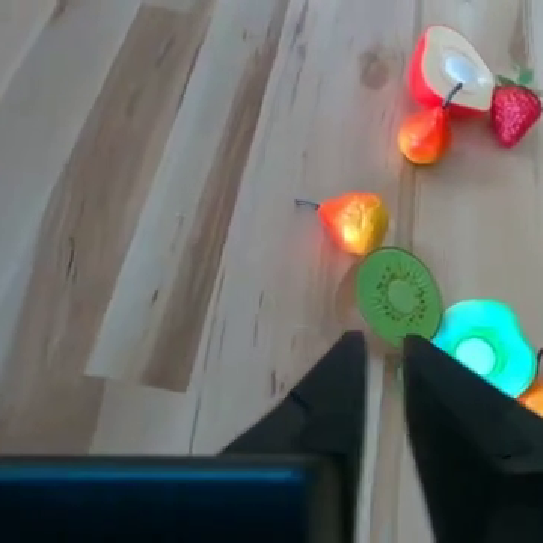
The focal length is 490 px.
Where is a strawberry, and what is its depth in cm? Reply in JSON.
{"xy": [516, 103], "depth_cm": 30.0}
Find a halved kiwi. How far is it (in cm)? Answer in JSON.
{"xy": [398, 293], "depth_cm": 22.4}
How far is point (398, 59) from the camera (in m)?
0.333
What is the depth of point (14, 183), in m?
0.241
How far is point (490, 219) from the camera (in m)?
0.292
